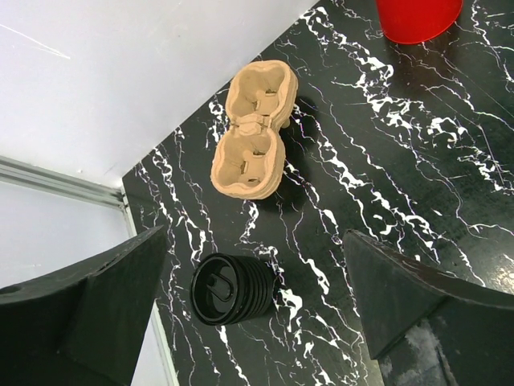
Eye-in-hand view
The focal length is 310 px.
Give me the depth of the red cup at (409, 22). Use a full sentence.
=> The distance between the lens and the red cup at (409, 22) is 41.3 centimeters.
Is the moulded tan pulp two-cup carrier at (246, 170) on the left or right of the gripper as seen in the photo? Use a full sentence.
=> With respect to the fingers, the moulded tan pulp two-cup carrier at (246, 170) is located on the left.
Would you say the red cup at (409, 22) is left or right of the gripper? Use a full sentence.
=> Measured against the claw, the red cup at (409, 22) lies right.
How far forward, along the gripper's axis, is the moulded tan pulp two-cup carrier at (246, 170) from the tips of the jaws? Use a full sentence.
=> The forward offset of the moulded tan pulp two-cup carrier at (246, 170) from the gripper's fingertips along the gripper's axis is 26.9 centimeters.
